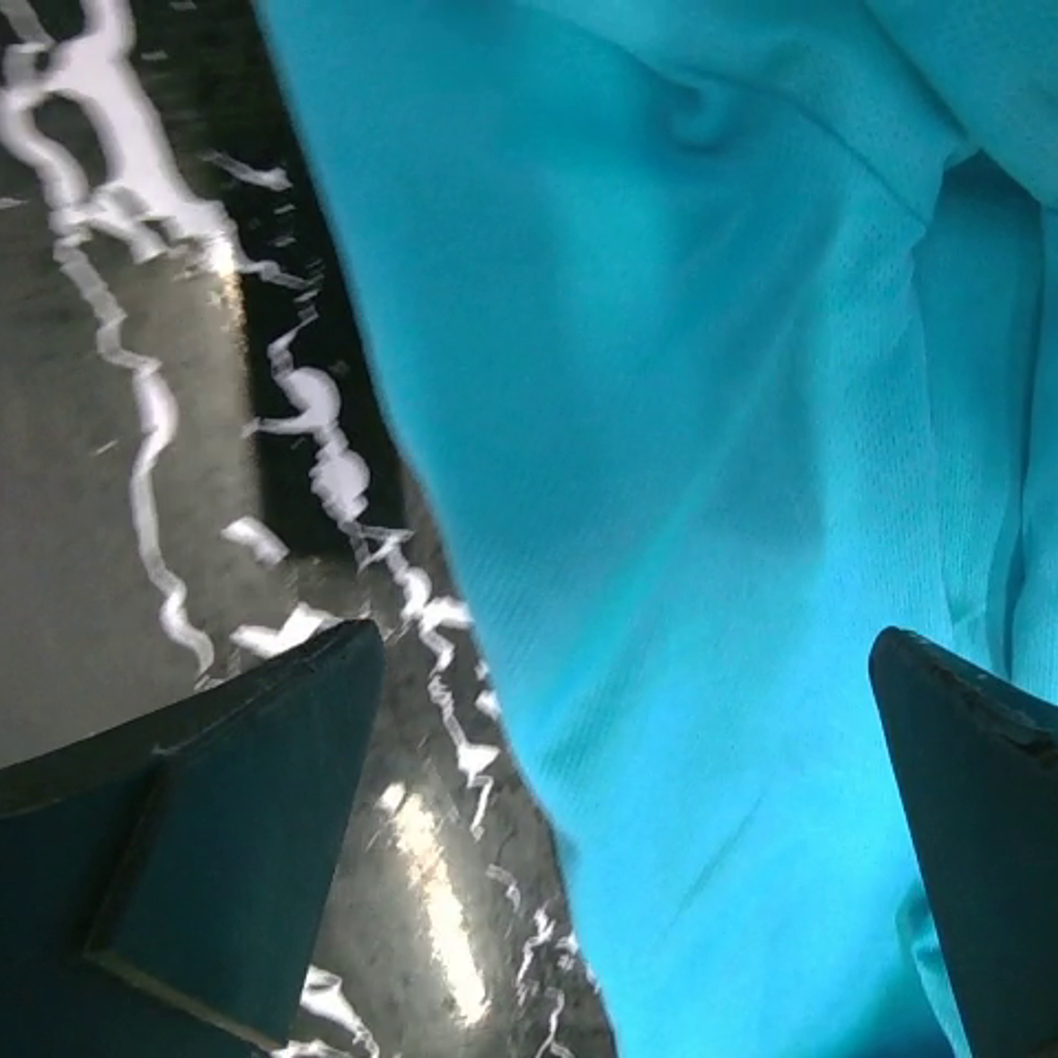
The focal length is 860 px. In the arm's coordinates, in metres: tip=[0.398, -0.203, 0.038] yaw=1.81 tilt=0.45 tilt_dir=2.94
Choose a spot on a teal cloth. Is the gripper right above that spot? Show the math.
Teal cloth: pixel (799, 325)
Spot straight below the gripper: (607, 591)
Error right in the picture: about 0.034 m
Error up in the picture: about 0.051 m
Picture right, in the arm's axes = (cos(yaw), sin(yaw)) = (cos(1.81), sin(1.81)) = (-0.237, 0.972)
Picture up, in the arm's axes = (-sin(yaw), cos(yaw)) = (-0.972, -0.237)
Move = error right * picture right + error up * picture up = 0.034 * (-0.237, 0.972) + 0.051 * (-0.972, -0.237) = (-0.058, 0.021) m
Goal = tip + move = (0.398, -0.203) + (-0.058, 0.021) = (0.340, -0.182) m
Length of the move = sqrt((-0.058)^2 + 0.021^2) = 0.062 m
Lined up (within 0.02 m)? 0.062 >= 0.02, so no
